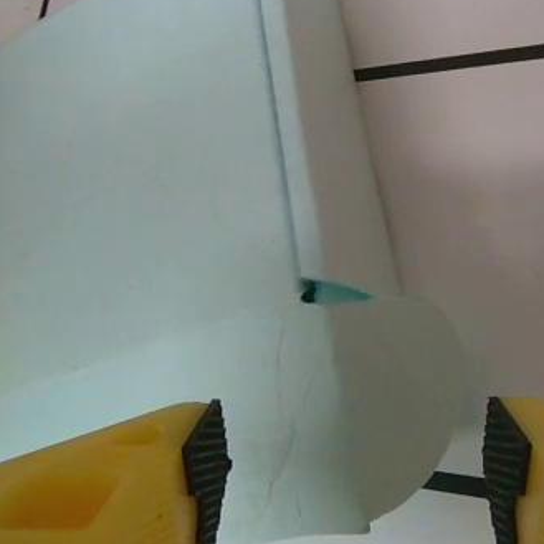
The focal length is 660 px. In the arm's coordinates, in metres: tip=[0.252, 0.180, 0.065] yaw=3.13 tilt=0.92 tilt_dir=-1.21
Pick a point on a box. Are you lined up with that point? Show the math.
Box: pixel (95, 205)
Going straight down, the gripper lands at: (467, 438)
Offset right in the picture ≈ -0.075 m
Offset up in the picture ≈ 0.053 m
Picture right, in the arm's axes = (cos(yaw), sin(yaw)) = (cos(3.13), sin(3.13)) = (-1.000, 0.012)
Picture up, in the arm's axes = (-sin(yaw), cos(yaw)) = (-0.012, -1.000)
Move = offset right × picture right + offset up × picture up = -0.075 × (-1.000, 0.012) + 0.053 × (-0.012, -1.000) = (0.074, -0.054) m
New position = tip + move = (0.252, 0.180) + (0.074, -0.054) = (0.326, 0.126) m
Length of the move = √(0.074² + (-0.054)²) = 0.092 m
Lined up (within 0.02 m)? 0.092 ≥ 0.02, so no
